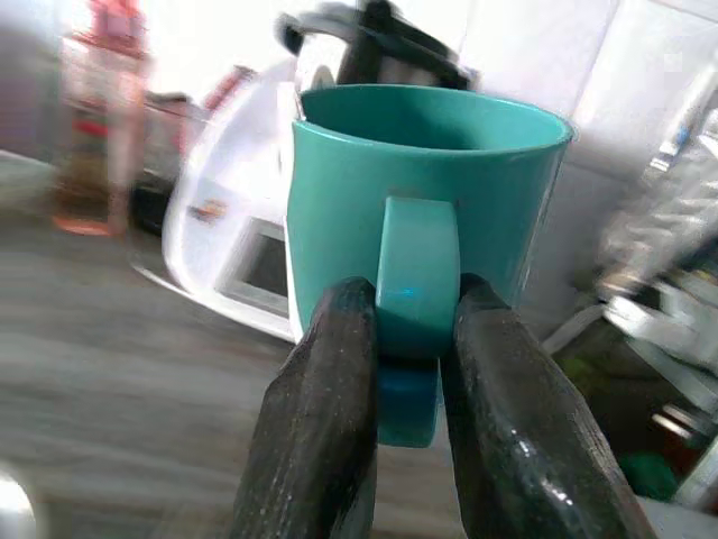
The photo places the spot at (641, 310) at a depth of 45 cm.
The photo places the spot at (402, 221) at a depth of 9 cm.
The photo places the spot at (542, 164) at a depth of 10 cm.
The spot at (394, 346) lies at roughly 8 cm from the camera.
